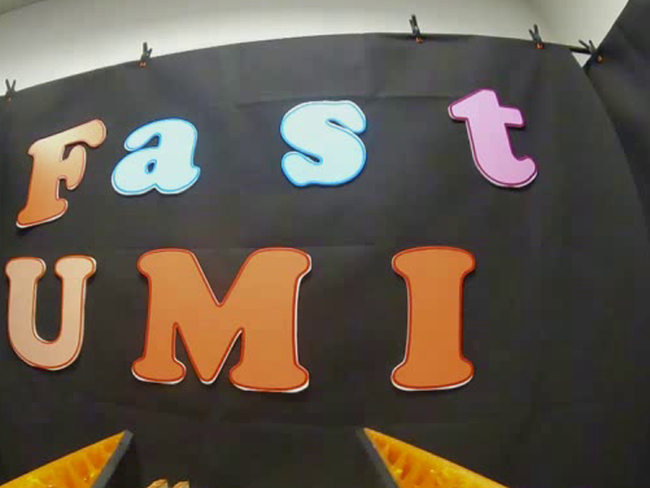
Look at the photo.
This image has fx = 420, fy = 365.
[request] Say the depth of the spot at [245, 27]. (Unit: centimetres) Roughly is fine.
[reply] around 147 centimetres
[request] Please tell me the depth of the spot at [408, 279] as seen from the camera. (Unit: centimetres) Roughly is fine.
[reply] around 73 centimetres
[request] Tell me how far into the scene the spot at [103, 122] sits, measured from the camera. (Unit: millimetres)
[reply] around 931 millimetres
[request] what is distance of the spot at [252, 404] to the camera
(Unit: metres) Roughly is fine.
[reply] around 0.68 metres
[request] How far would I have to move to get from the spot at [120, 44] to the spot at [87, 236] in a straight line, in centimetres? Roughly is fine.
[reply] around 120 centimetres
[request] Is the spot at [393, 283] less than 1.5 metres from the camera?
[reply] yep
